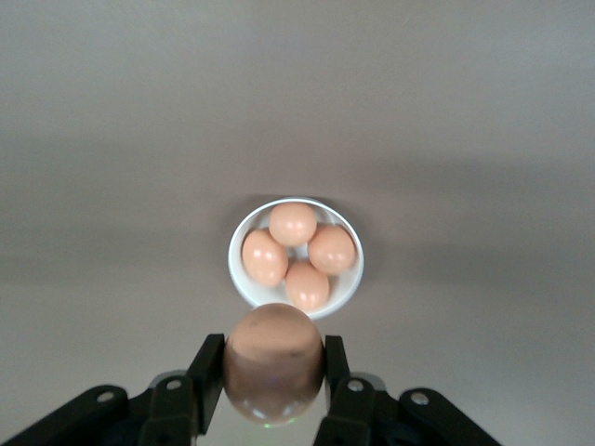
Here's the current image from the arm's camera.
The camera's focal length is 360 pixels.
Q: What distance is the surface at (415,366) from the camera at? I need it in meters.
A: ~0.416 meters.
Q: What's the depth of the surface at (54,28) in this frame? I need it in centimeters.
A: ~30.0 centimeters.
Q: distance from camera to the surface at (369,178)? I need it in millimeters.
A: ~338 millimeters.
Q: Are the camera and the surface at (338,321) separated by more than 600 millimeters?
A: No.
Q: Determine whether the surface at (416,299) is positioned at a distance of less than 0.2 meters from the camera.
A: No.
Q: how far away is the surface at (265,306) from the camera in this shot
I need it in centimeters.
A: ~16.2 centimeters.
